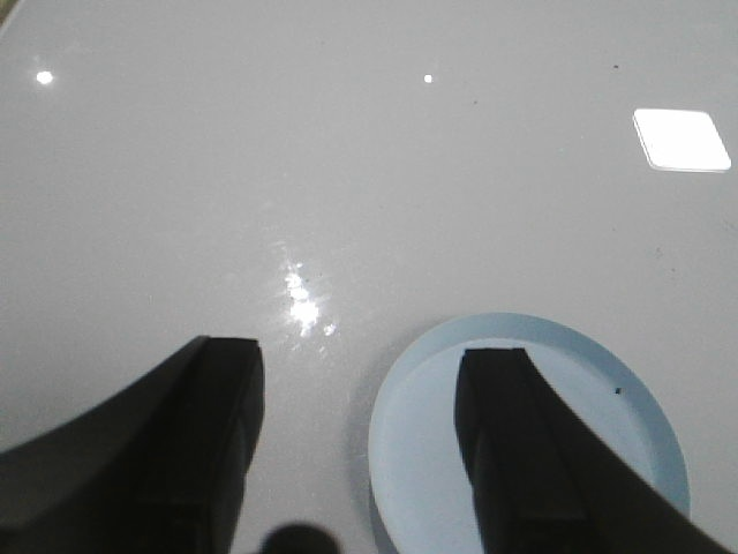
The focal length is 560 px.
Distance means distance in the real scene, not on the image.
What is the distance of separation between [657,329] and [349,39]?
1.323 ft

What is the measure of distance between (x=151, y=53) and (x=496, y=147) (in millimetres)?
347

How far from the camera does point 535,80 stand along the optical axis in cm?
57.2

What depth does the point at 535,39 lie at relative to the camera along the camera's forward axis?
2.014 ft

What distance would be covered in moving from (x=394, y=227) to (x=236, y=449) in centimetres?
36.5

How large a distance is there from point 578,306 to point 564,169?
0.14 meters

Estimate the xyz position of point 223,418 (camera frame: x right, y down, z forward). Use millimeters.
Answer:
(-24, 27, 92)

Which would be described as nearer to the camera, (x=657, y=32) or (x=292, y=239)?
(x=292, y=239)

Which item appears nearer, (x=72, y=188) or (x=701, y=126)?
(x=72, y=188)

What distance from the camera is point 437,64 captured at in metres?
0.58

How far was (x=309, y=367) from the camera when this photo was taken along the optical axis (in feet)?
1.24

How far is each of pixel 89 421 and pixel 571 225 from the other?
0.43m

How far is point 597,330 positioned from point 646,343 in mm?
34

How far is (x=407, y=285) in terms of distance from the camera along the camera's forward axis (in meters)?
0.42

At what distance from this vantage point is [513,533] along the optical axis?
0.07 metres

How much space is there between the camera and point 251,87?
0.54 metres

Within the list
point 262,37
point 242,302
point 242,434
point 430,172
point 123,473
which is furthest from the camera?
point 262,37

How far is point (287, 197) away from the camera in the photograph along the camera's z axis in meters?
0.46

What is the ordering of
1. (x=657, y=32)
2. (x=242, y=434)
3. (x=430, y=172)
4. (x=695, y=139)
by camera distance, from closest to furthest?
(x=242, y=434) < (x=430, y=172) < (x=695, y=139) < (x=657, y=32)

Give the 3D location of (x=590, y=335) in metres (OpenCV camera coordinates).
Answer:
(0.158, 0.060, 0.407)

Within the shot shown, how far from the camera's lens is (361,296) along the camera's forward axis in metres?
0.41

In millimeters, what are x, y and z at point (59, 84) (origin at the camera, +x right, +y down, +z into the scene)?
(-286, -153, 526)

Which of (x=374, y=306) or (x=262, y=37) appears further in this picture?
(x=262, y=37)
